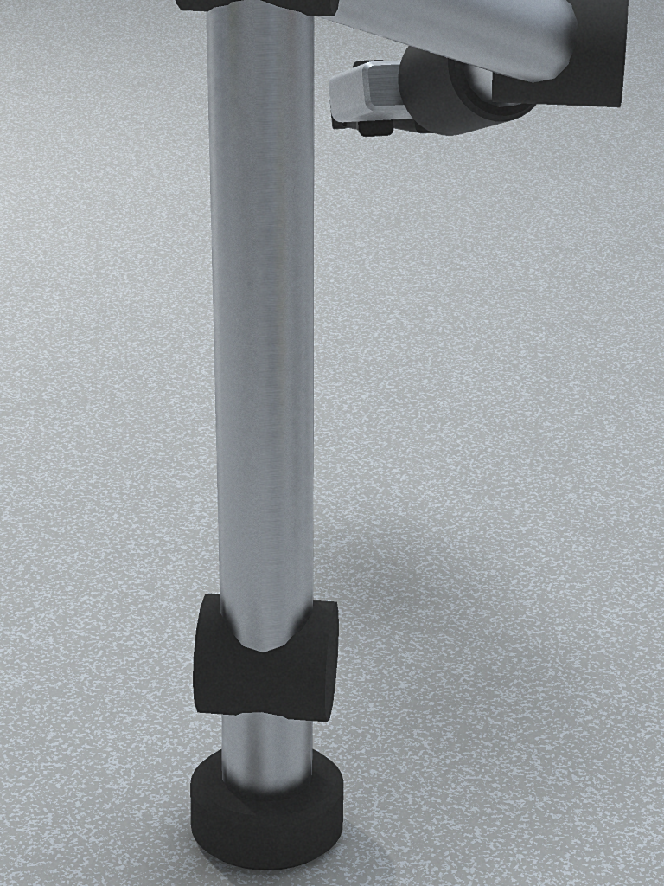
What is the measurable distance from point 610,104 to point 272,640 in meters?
0.34

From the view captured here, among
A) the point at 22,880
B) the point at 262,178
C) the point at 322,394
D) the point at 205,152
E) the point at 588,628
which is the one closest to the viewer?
the point at 262,178

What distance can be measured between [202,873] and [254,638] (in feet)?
0.46

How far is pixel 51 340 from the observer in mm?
1854

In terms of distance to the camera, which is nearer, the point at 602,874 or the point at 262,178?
the point at 262,178

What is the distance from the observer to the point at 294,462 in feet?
3.41

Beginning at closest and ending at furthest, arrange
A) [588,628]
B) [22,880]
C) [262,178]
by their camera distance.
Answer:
[262,178] → [22,880] → [588,628]

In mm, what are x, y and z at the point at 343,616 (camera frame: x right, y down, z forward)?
(8, 116, 1392)

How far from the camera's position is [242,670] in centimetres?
108.8

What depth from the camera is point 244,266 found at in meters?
0.99

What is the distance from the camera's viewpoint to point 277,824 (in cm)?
111.2

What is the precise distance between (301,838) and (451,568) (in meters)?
0.37

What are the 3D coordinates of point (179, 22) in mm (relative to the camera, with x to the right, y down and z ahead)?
(-224, -617, 3051)

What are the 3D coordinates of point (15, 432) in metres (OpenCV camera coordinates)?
(-0.253, -0.009, 1.666)

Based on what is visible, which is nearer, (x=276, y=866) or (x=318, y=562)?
(x=276, y=866)

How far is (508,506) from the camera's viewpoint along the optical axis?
1.55 metres

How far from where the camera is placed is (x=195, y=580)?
143.7cm

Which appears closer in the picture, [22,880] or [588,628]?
[22,880]

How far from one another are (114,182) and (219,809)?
50.85 inches

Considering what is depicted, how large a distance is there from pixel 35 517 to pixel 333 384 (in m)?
0.34

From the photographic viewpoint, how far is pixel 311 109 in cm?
96.5

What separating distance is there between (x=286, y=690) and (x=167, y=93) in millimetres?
1694

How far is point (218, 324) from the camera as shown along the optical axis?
3.325 ft
